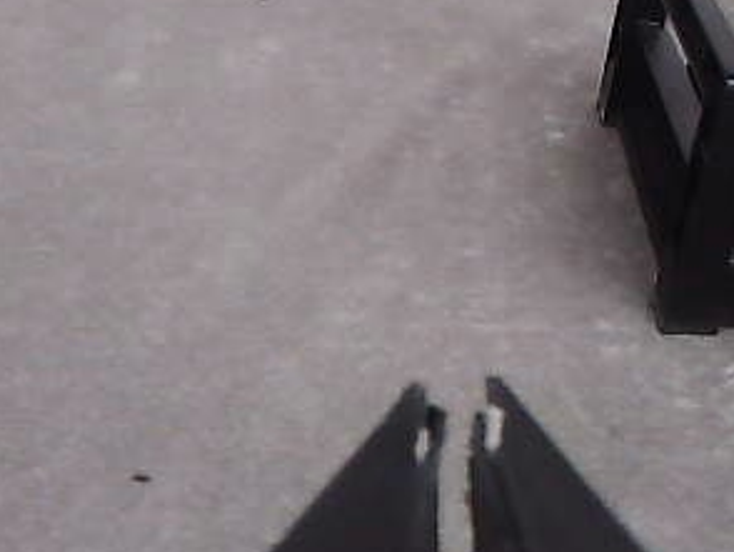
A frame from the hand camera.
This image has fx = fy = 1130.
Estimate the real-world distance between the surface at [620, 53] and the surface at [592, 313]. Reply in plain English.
Roughly 11.1 centimetres in a straight line.
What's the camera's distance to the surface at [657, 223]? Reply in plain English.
Roughly 33.0 centimetres.
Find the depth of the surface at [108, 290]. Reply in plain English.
The surface at [108, 290] sits about 31.4 centimetres away.
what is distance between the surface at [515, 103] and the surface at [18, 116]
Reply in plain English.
My estimate is 17.0 centimetres.
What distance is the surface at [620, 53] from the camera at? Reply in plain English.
I'd say 38.2 centimetres.
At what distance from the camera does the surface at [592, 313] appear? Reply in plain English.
It's roughly 31.7 centimetres from the lens.
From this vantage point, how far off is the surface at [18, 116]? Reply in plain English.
The surface at [18, 116] sits about 38.0 centimetres away.
